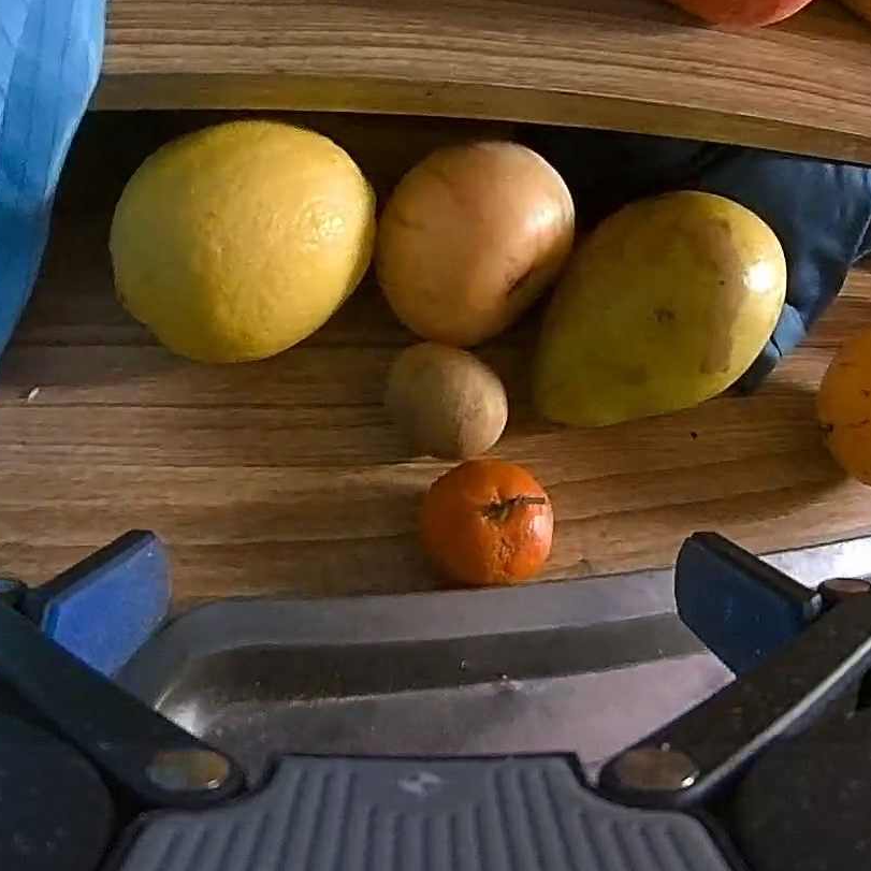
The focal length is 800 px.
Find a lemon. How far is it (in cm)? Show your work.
Position in the image: (244, 228)
Edge pixels: (148, 327), (333, 143)
Apparent size = sqrt((333 - 148)^2 + (327 - 143)^2) = 261 px
True size: about 5.7 cm
Distance = focal length * true size / apparent size = 800 * 5.7 / 261 = 17.5 cm
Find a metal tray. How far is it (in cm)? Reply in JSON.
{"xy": [578, 669], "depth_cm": 16.9}
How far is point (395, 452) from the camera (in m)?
0.189
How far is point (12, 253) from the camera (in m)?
0.162
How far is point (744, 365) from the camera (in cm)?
17.9
